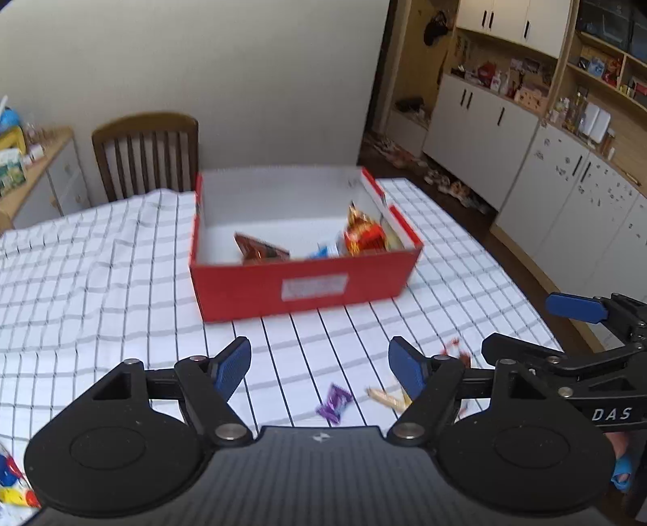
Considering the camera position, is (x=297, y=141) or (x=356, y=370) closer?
(x=356, y=370)

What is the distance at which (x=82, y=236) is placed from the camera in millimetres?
428

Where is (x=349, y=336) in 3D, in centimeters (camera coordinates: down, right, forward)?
(8.4, 3.8, 37.8)

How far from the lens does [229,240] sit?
47.3cm

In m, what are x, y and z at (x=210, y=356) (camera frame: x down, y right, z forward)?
(0.101, -0.128, 0.329)

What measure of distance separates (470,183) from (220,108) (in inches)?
75.37

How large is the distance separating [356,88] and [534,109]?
1435 mm

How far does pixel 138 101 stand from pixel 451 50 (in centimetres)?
235.9

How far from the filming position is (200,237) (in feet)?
1.175

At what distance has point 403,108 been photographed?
2638 millimetres

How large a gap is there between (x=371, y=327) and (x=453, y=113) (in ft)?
7.719

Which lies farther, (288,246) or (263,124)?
(263,124)

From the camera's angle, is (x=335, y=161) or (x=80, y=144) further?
(x=335, y=161)

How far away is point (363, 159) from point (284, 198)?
7.629ft

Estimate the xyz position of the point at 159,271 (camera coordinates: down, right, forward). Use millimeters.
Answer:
(2, -239, 406)

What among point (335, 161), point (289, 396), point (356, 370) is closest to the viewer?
point (289, 396)

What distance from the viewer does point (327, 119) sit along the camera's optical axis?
1210 millimetres

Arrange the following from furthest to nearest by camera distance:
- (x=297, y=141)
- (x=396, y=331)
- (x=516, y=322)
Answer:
(x=297, y=141)
(x=516, y=322)
(x=396, y=331)

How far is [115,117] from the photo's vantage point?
2.700 ft

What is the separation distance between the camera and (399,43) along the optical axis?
224.2 centimetres

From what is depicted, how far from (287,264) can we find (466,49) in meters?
2.725

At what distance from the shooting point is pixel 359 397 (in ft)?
1.047

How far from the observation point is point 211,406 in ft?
0.226
